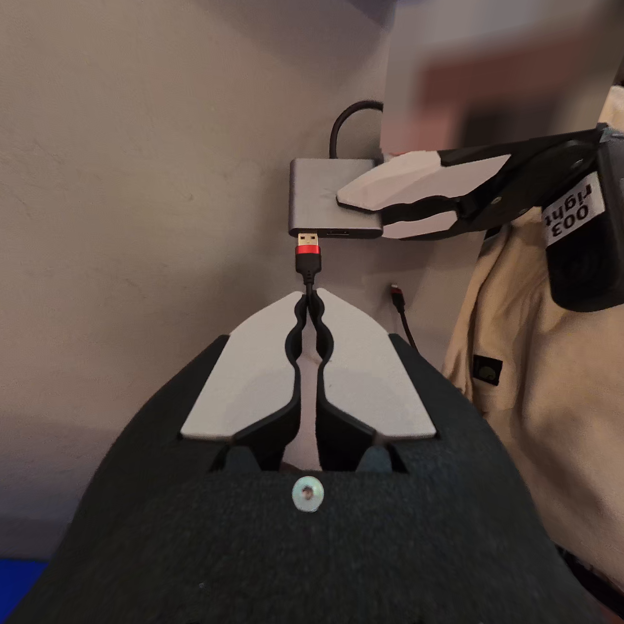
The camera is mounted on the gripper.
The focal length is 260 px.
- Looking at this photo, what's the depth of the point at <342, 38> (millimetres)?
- 232 mm, roughly.
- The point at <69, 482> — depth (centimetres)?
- I'd say 18.2 cm.
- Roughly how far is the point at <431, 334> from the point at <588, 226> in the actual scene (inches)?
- I get 5.2 in.
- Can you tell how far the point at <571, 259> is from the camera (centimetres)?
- That's 16.1 cm.
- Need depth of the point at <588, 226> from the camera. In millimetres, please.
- 154 mm.
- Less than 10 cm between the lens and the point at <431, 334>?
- no
